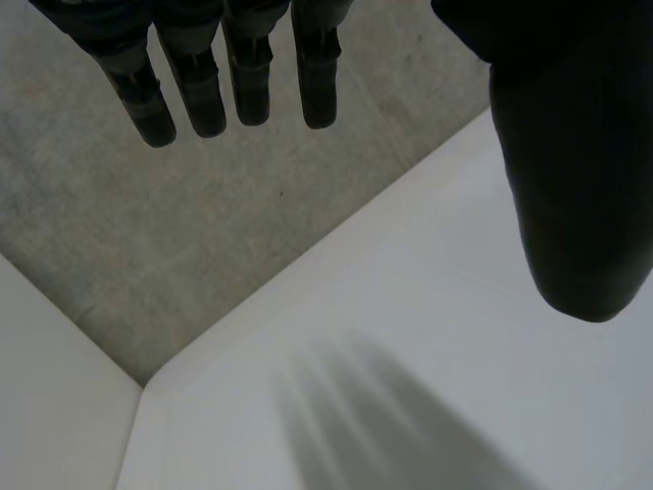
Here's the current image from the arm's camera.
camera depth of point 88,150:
0.554 m
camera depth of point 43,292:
0.566 m
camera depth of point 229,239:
0.631 m
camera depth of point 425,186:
0.573 m
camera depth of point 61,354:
0.491 m
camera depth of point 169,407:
0.483 m
